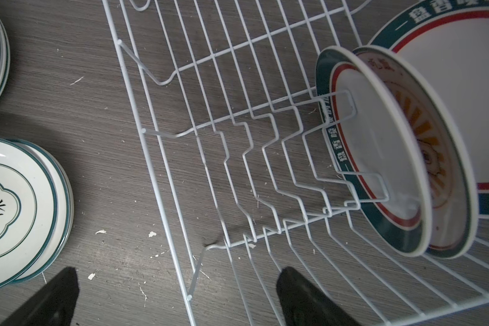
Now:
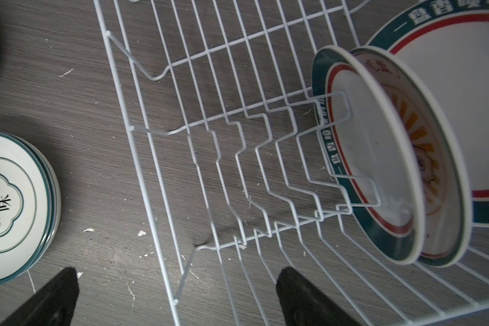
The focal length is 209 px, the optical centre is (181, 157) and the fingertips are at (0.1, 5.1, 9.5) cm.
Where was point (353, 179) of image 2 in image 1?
[360, 175]
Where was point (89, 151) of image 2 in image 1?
[100, 155]
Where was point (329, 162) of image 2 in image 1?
[336, 159]
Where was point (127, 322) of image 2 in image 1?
[139, 322]
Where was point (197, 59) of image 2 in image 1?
[203, 63]
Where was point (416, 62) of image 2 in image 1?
[418, 60]
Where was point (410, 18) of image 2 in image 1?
[411, 17]
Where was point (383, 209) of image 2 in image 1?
[391, 204]
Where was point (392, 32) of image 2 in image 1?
[393, 31]
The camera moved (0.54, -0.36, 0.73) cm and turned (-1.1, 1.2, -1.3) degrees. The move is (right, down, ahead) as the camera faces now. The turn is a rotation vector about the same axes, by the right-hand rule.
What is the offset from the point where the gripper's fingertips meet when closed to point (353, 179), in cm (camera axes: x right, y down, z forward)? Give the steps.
In image 1: (360, 175)
Lens distortion: small
Corrected for the turn = (360, 175) rotated by (1.1, -1.2, 1.3) degrees = (352, 175)
Disparity in y = 175 - 179 = -4 px, too small to triangulate
Estimated depth: about 21.9 cm
Right of the camera: about 18.1 cm
Down from the camera: about 2.1 cm
Offset = (right, down, depth) - fingertips = (18.1, 2.1, 21.9) - (0.1, 5.1, 9.5) = (18.0, -3.0, 12.4) cm
Would closing now pinch that exact spot? no
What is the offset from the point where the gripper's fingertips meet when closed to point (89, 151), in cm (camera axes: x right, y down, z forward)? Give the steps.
In image 1: (100, 155)
Lens distortion: small
Corrected for the turn = (100, 155) rotated by (1.1, -1.2, 1.3) degrees = (95, 149)
Disparity in x = 95 - 89 = 6 px, too small to triangulate
Estimated depth: about 30.4 cm
Right of the camera = (x - centre x) * depth / focal length = (89 - 181) * 30.4 / 209 = -13.4 cm
Down from the camera = (y - centre y) * depth / focal length = (151 - 157) * 30.4 / 209 = -0.9 cm
Offset = (right, down, depth) - fingertips = (-13.4, -0.9, 30.4) - (0.1, 5.1, 9.5) = (-13.5, -6.0, 20.9) cm
Would closing now pinch that exact spot? no
